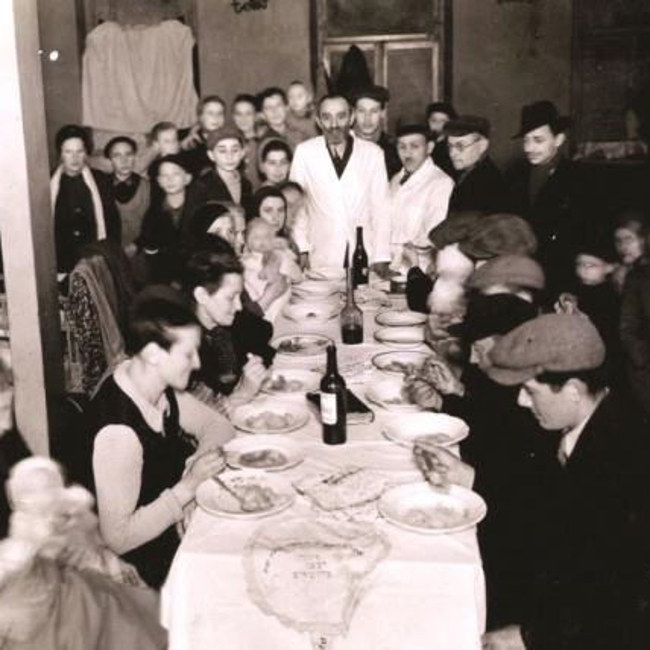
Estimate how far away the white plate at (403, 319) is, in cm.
467.6
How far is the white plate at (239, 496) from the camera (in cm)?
273.4
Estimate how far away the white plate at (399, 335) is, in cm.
440.6
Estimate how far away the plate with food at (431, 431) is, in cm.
319.5
